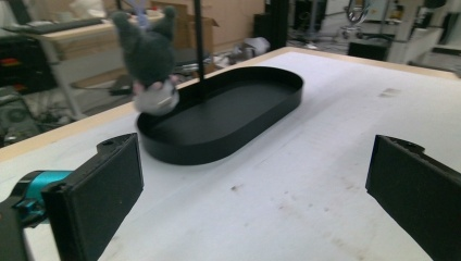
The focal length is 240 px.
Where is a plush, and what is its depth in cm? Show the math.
Pixel: (146, 42)
Edges: (145, 29), (154, 114)
Apparent span = sqrt((154 - 145)**2 + (114 - 29)**2) = 85 px
Physical span ~ 10.2 cm
Depth = focal length * physical span / apparent span = 240 * 10.2 / 85 = 28.8 cm
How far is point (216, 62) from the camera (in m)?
2.588
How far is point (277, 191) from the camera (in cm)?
23.4
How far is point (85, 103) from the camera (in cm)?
200.6
